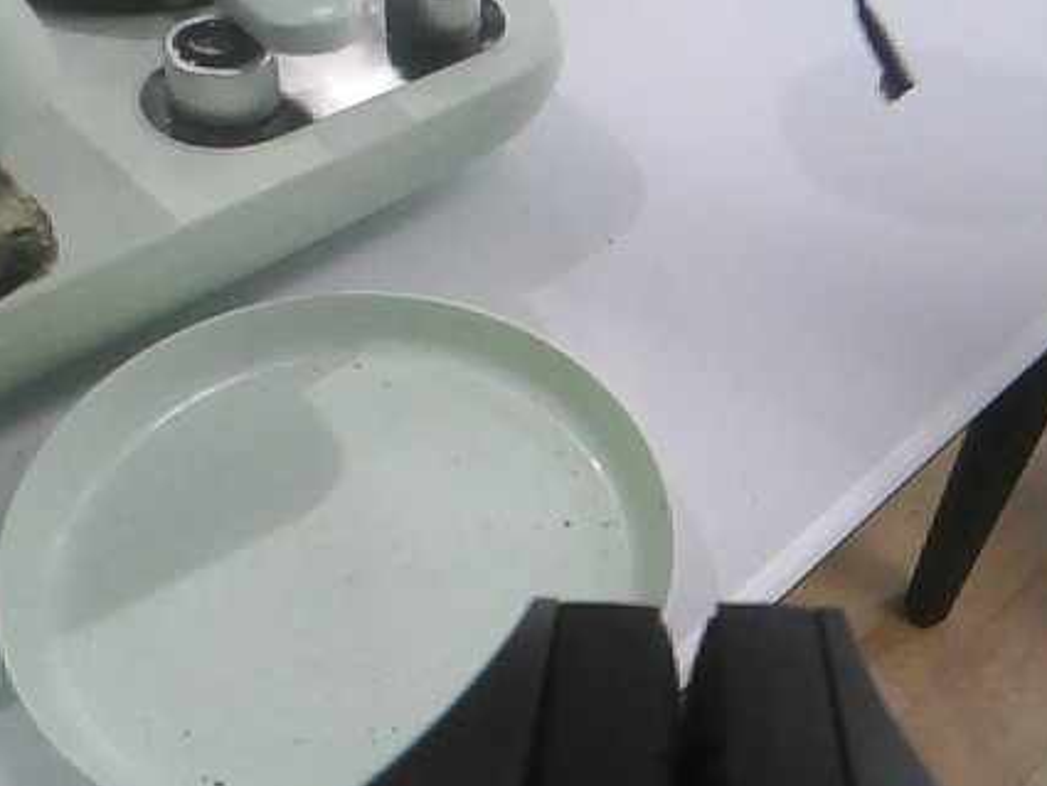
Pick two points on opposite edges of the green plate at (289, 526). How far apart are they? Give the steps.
Real size ≈ 18.3 cm
Opposite edges: (31, 709), (581, 367)
Size in the image = √((581 - 31)² + (709 - 367)²) = 648 px
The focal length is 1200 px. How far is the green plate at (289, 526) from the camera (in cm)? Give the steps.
Depth = focal length × real size / size in the image = 1200 × 18.3 / 648 = 33.9 cm
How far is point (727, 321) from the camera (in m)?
0.452
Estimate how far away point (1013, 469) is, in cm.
106.4
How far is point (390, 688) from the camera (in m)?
0.336
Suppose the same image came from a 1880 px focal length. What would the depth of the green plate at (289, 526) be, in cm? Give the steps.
Depth = focal length × real size / size in the image = 1880 × 18.3 / 648 = 53.1 cm
